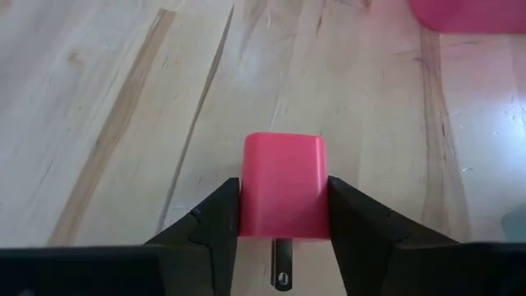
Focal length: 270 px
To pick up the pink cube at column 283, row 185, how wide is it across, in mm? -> About 30 millimeters across.
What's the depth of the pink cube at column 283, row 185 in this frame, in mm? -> Approximately 94 millimeters.
